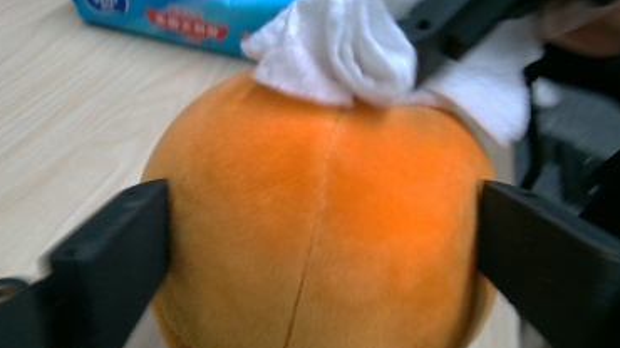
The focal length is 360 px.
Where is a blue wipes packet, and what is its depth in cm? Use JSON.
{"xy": [195, 9], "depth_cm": 24.9}
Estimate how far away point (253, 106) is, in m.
0.089
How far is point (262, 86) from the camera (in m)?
0.093
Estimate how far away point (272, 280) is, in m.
0.075
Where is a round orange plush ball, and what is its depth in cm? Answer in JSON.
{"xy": [325, 281], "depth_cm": 7.3}
